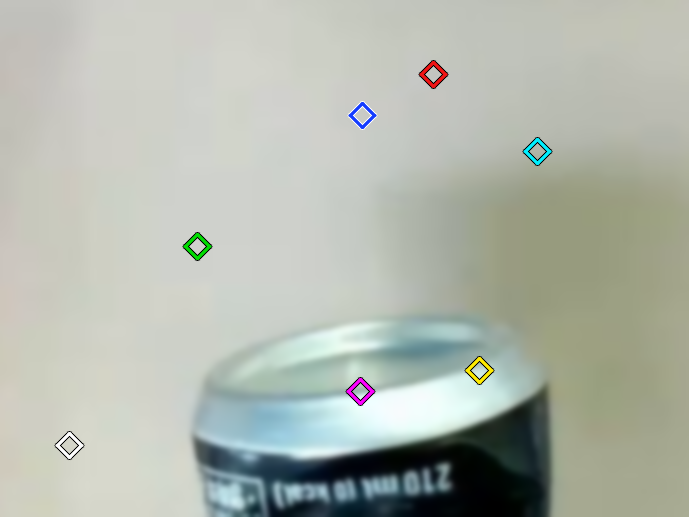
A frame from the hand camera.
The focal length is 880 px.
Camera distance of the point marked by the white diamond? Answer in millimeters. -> Approximately 275 millimeters.
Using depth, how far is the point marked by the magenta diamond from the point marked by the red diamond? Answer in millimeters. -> Best guess: 143 millimeters.
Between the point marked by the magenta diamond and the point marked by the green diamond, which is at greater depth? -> The point marked by the green diamond is deeper.
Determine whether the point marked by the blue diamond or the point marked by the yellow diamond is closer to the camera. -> The point marked by the yellow diamond, by the look of it.
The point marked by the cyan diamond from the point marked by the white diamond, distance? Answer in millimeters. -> Best guess: 172 millimeters.
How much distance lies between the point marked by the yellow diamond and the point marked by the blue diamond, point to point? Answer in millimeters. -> Roughly 140 millimeters.
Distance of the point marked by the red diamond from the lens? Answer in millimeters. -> Maybe 229 millimeters.
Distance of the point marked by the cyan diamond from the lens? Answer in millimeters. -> The depth is 228 millimeters.
